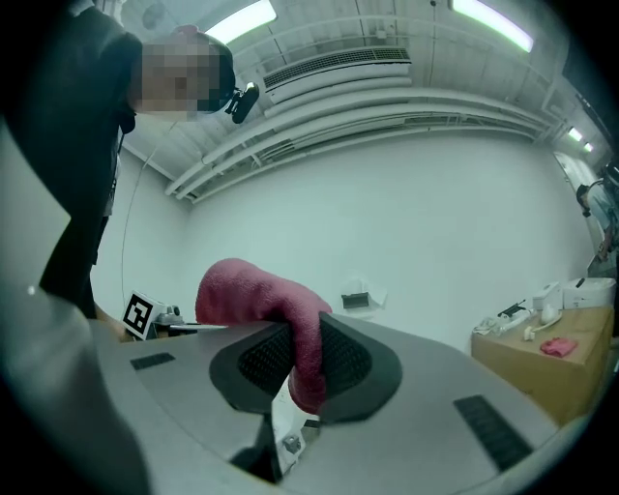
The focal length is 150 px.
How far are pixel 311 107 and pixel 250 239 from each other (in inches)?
48.68

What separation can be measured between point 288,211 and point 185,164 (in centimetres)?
171.3

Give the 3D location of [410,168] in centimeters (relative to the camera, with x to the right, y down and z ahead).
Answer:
(85.3, -64.0, 101.5)

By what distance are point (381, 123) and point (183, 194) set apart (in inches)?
98.13

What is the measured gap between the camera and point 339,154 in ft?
4.22

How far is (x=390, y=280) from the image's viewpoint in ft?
2.80

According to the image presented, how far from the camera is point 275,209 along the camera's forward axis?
131.9cm

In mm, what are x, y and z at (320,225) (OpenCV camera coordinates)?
(83, -143, 1122)

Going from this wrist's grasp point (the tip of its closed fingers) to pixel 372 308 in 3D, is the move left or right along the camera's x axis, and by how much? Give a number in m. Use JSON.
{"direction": "right", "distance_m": 0.405}

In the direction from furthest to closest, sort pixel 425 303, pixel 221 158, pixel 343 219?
pixel 221 158 > pixel 343 219 > pixel 425 303

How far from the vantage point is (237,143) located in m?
1.11

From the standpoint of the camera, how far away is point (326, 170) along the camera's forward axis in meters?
1.27

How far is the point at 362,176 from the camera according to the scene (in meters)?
1.14

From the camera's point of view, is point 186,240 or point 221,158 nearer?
point 221,158

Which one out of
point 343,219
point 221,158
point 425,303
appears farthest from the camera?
point 221,158

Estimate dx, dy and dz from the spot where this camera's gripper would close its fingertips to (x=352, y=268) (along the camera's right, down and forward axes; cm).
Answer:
(29.4, 11.0, 84.8)

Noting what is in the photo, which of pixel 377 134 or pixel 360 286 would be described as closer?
pixel 360 286

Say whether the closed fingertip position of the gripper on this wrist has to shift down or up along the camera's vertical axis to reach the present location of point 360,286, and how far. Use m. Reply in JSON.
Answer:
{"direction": "down", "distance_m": 0.224}

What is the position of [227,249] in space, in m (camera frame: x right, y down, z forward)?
(-0.830, 0.059, 1.366)

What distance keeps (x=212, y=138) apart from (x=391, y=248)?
2110mm

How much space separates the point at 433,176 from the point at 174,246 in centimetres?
302.8

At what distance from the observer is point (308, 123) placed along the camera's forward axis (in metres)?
1.04

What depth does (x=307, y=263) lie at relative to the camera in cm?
106.6

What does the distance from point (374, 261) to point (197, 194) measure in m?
2.47

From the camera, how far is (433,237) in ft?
2.72

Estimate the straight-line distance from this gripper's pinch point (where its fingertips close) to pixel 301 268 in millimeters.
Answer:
972

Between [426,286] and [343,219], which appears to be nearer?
[426,286]
